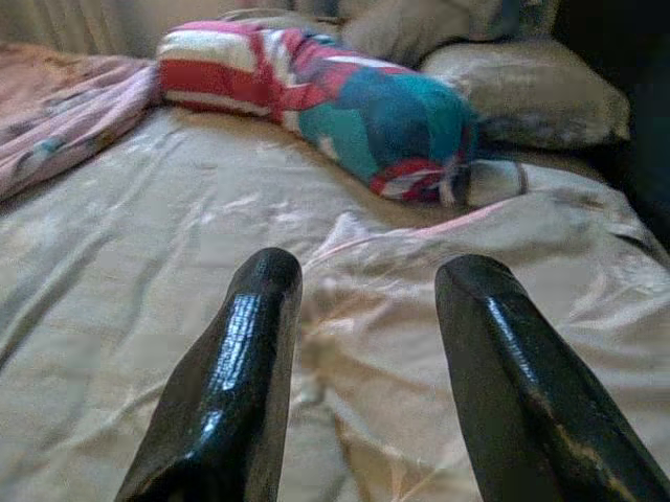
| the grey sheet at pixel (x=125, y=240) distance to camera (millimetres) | 636 |
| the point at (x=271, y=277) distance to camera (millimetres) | 86 |
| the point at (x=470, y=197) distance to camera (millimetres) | 700 |
